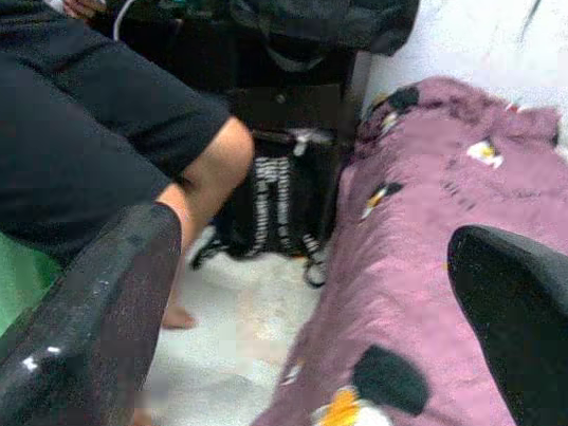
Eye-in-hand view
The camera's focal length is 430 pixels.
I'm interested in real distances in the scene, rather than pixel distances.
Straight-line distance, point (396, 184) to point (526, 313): 889 millimeters.
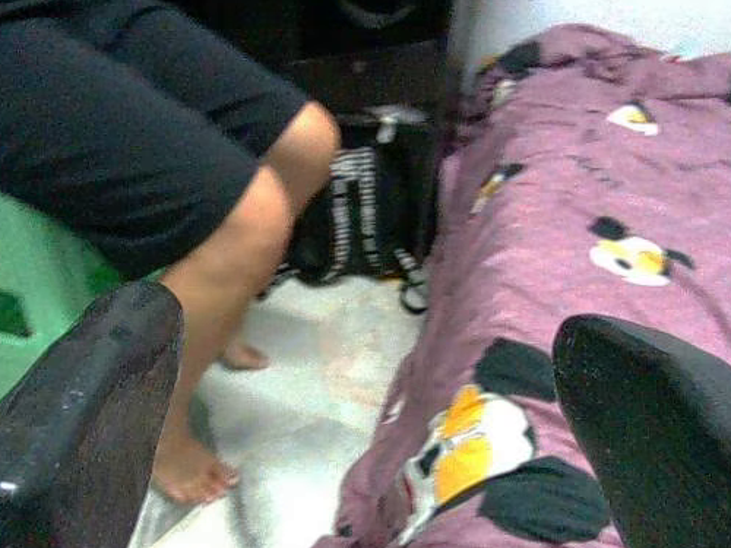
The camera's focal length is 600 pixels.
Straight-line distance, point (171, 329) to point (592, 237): 819 millimeters.
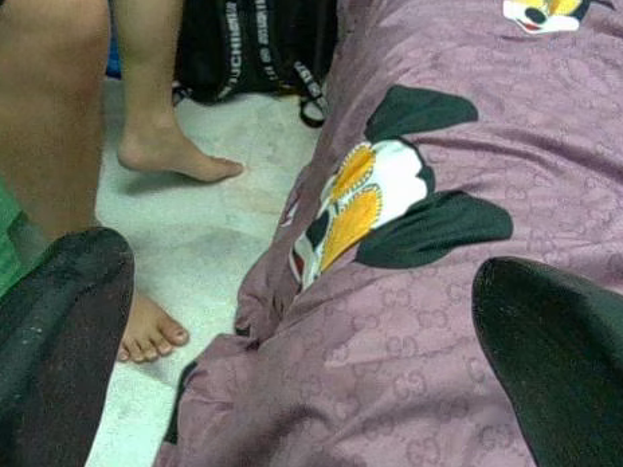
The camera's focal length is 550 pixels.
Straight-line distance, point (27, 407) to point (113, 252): 34 millimeters.
